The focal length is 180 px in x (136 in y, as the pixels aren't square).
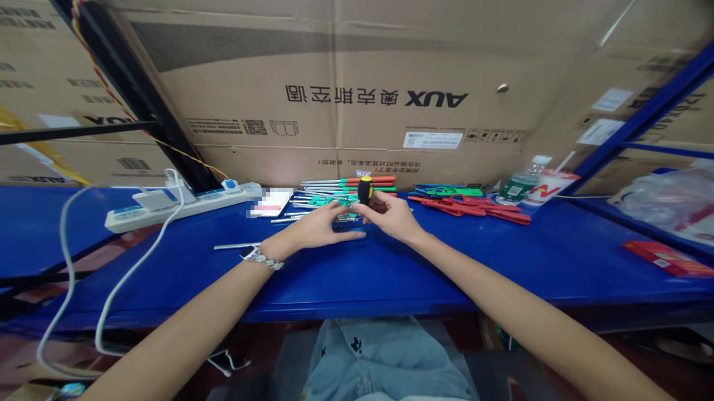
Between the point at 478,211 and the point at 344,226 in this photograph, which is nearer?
the point at 344,226

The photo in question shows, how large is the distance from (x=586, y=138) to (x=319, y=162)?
0.731 meters

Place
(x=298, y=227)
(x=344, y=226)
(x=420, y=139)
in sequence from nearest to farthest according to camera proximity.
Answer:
(x=298, y=227)
(x=344, y=226)
(x=420, y=139)

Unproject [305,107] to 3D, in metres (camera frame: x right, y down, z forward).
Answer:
(-0.125, -0.266, 0.389)

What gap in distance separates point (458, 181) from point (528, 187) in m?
0.170

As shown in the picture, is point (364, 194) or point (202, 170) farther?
point (202, 170)

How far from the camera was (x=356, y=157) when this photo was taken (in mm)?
487

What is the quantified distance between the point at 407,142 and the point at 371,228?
0.303 metres

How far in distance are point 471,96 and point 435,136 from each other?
0.382 feet

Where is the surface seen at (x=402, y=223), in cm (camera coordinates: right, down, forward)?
(6.3, 4.8, 28.4)

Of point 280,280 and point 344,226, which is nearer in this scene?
point 280,280

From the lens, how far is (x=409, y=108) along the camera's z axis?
398 millimetres

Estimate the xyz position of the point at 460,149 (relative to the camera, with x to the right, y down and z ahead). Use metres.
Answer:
(0.260, -0.179, 0.477)

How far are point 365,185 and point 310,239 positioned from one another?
0.140 metres

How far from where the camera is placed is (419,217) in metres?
0.470

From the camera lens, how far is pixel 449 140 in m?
0.456

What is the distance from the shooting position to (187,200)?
41.1 centimetres

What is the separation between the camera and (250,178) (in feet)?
1.681

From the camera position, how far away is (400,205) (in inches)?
11.43

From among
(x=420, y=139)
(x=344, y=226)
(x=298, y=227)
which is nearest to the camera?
(x=298, y=227)

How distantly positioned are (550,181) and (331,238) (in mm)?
609

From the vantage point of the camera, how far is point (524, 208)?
569 mm

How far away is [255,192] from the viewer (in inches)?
18.40
